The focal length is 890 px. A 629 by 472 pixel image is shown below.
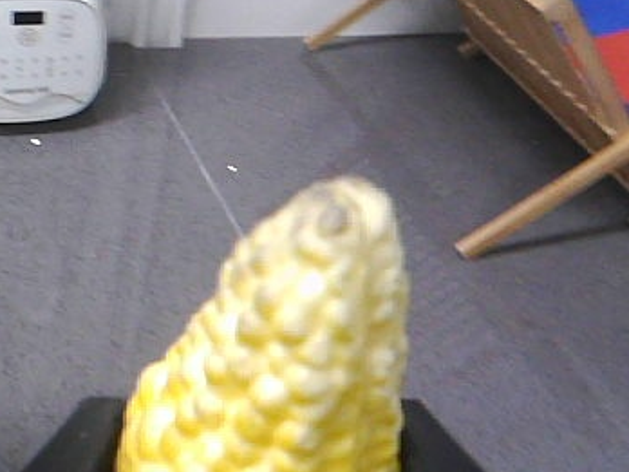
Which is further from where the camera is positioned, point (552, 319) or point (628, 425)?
point (552, 319)

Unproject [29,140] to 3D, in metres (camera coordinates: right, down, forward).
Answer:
(-0.283, -0.096, 0.881)

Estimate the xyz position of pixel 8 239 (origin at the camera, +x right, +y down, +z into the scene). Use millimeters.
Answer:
(-262, 3, 756)

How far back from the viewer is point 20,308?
2.286 ft

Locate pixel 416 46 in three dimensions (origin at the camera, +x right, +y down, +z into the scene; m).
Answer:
(0.142, -0.263, 1.259)

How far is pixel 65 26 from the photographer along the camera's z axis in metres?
0.832

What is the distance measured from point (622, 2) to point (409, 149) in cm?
26.1

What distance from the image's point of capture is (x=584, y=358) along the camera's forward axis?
31.81 inches

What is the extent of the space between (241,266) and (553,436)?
26.56 inches

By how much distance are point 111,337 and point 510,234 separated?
441mm

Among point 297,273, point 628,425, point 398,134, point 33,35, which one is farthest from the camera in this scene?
point 398,134

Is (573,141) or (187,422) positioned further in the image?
(573,141)

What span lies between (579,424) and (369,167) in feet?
1.187

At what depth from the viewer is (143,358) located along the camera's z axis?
68.3 centimetres

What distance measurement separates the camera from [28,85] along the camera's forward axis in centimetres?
84.8

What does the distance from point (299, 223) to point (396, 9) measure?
1.200 meters

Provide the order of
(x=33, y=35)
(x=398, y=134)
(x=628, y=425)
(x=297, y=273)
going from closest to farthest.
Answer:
(x=297, y=273)
(x=628, y=425)
(x=33, y=35)
(x=398, y=134)

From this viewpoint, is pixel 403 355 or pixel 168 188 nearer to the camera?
pixel 403 355

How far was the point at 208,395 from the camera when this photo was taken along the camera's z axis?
0.094 meters

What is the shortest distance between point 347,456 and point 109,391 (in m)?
0.583

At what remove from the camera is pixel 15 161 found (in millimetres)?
846

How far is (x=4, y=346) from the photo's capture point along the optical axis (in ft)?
2.168

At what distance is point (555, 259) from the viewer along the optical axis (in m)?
0.918
